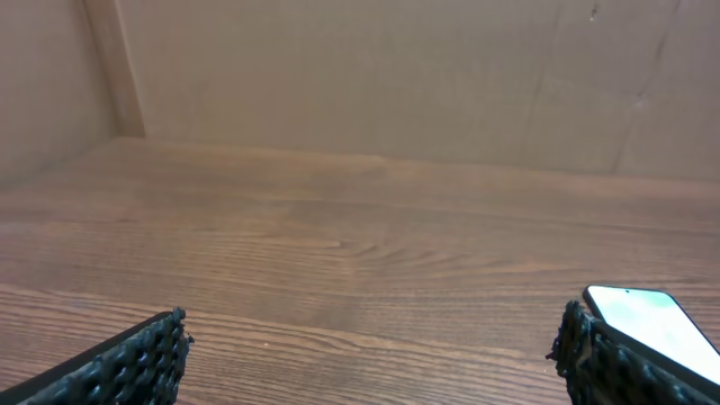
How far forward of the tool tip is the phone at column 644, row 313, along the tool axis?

Roughly 0.169 m.

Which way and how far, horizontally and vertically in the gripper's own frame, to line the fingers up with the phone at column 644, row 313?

Right 0.245 m, then down 0.151 m.

